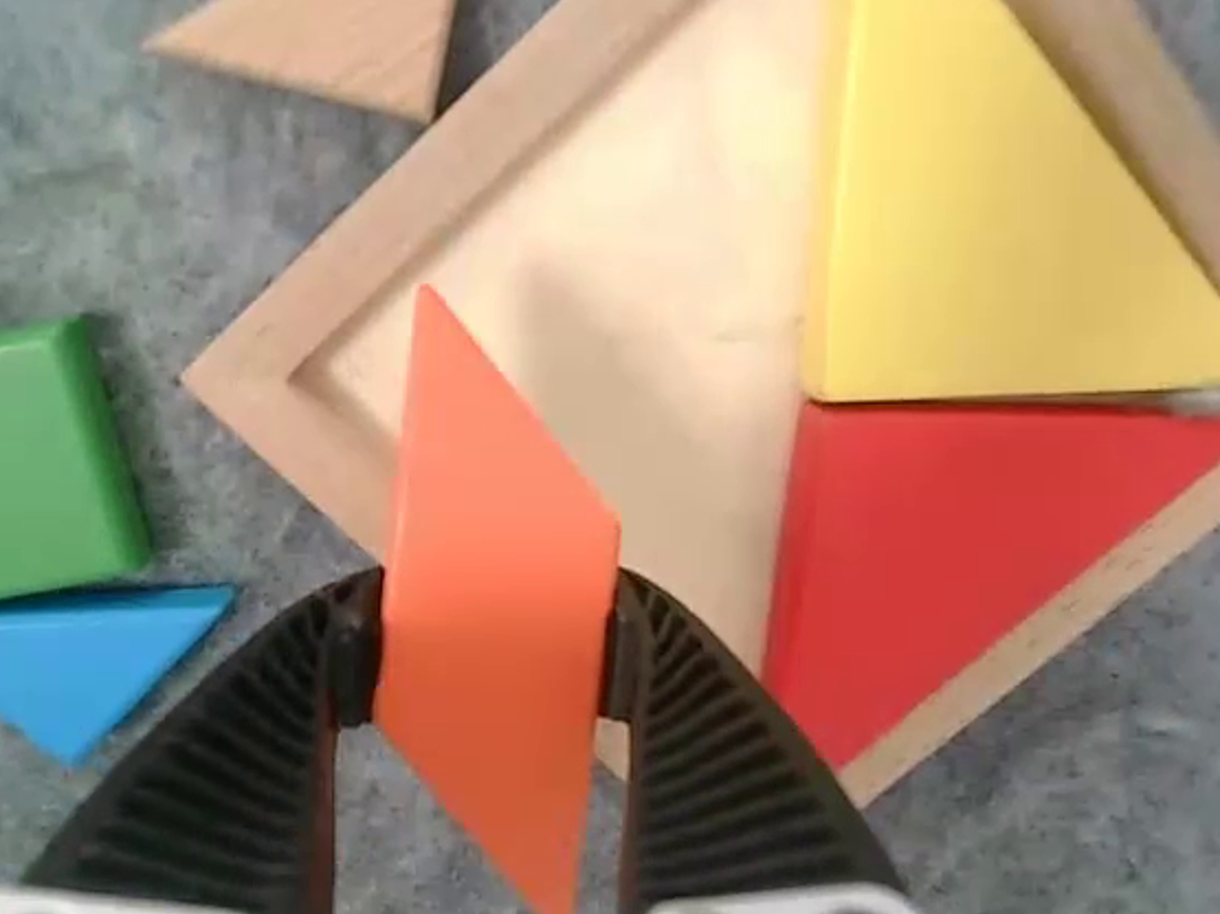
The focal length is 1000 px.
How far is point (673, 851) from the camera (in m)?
0.084
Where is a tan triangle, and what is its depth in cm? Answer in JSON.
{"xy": [352, 14], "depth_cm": 12.2}
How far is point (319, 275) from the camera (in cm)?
13.6
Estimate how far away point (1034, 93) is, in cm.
13.4
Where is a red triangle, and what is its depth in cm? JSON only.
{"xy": [957, 552], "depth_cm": 15.3}
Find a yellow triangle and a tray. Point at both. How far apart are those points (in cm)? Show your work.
Yellow triangle: pixel (979, 201), depth ~ 13.7 cm
Tray: pixel (627, 310), depth ~ 14.3 cm
Offset across the image ~ 4.9 cm
Depth offset = 14.3 - 13.7 = 0.6 cm
Distance = sqrt(offset across the image**2 + depth offset**2) = sqrt(4.9**2 + 0.6**2) = 4.9 cm
